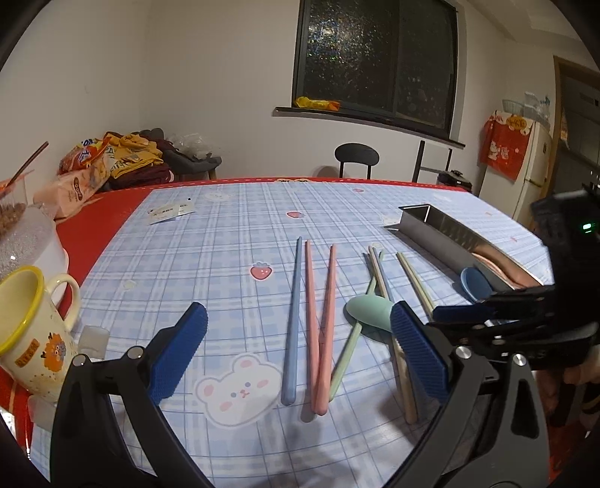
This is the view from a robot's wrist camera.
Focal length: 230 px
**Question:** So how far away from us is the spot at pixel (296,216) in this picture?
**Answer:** 38.8 cm

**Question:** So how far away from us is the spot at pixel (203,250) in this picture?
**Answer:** 28.1 cm

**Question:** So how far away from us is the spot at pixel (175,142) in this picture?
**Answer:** 84.4 cm

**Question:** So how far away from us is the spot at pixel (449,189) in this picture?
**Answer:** 68.8 cm

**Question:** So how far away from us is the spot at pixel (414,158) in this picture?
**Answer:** 144.9 cm

